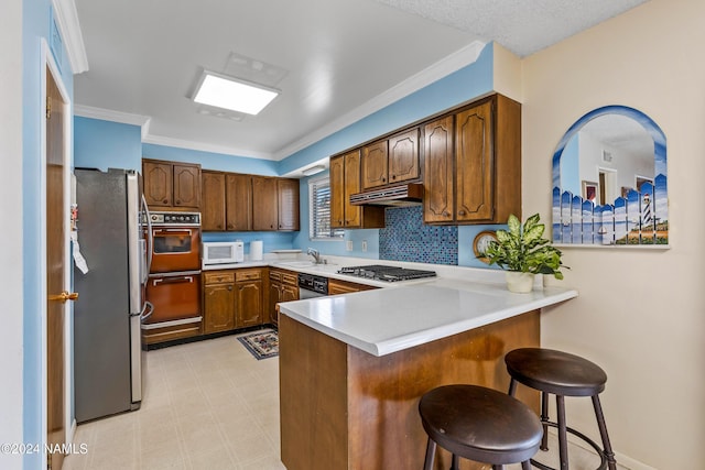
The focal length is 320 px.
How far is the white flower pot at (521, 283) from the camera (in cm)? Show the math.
Opposite edges: (505, 280), (534, 280)
Physical size ≈ 17.6 cm
Size in the image = 534 - 505 = 29 px
Depth = focal length × physical size / size in the image = 320 × 17.6 / 29 = 194.2 cm
